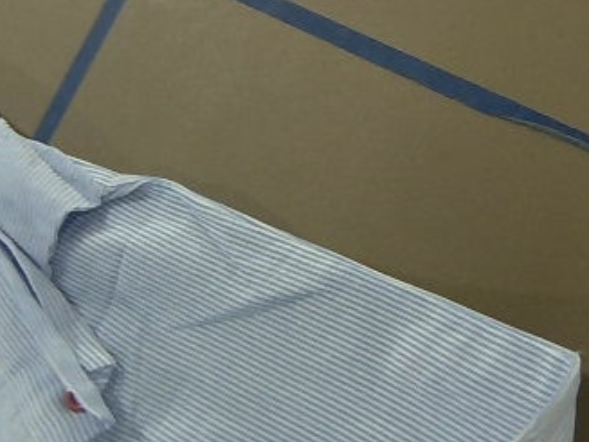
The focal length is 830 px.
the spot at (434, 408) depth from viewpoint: 32 cm
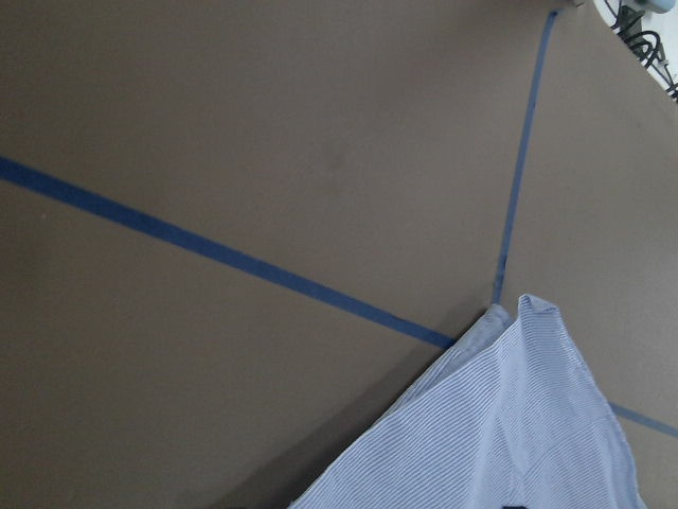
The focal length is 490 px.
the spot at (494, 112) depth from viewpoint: 41 cm
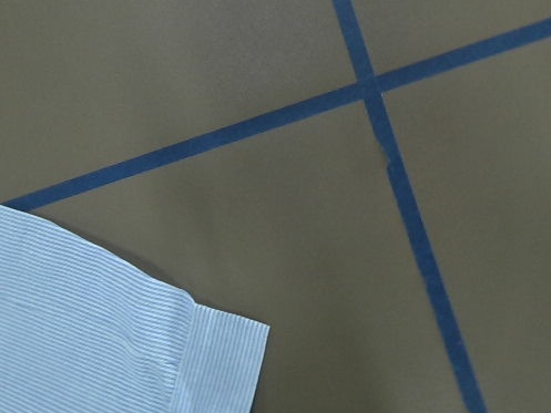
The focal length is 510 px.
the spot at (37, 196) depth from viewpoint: 31 cm
